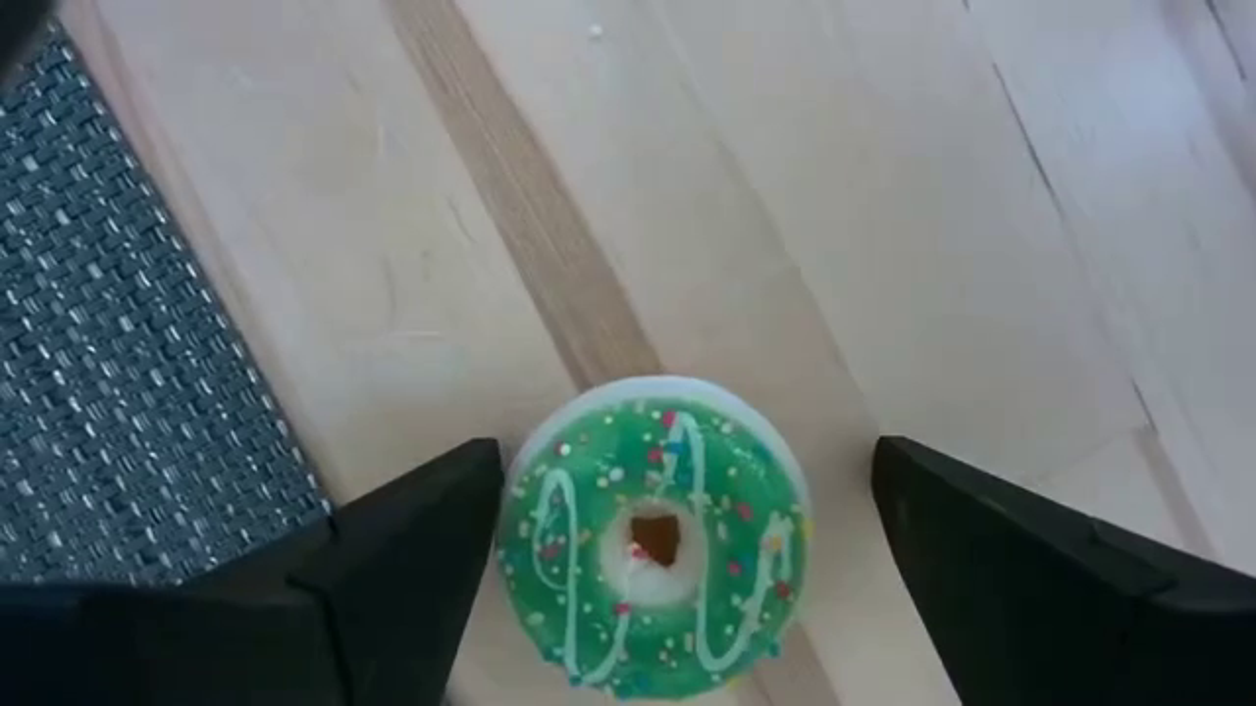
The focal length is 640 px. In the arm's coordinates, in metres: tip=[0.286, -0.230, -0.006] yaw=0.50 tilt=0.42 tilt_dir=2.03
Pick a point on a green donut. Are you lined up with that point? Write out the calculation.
Green donut: at (654, 534)
Spot straight below the gripper: (691, 470)
Offset right in the picture ≈ -0.007 m
Offset up in the picture ≈ -0.009 m
Picture right, in the arm's axes = (cos(yaw), sin(yaw)) = (cos(0.50), sin(0.50)) = (0.878, 0.479)
Picture up, in the arm's axes = (-sin(yaw), cos(yaw)) = (-0.479, 0.878)
Move = offset right * picture right + offset up * picture up = -0.007 * (0.878, 0.479) + (-0.009) * (-0.479, 0.878) = (-0.002, -0.011) m
New position = tip + move = (0.286, -0.230) + (-0.002, -0.011) = (0.284, -0.241) m
Length of the move = sqrt((-0.002)^2 + (-0.011)^2) = 0.011 m
Lined up (within 0.02 m)? 0.011 < 0.02, so yes
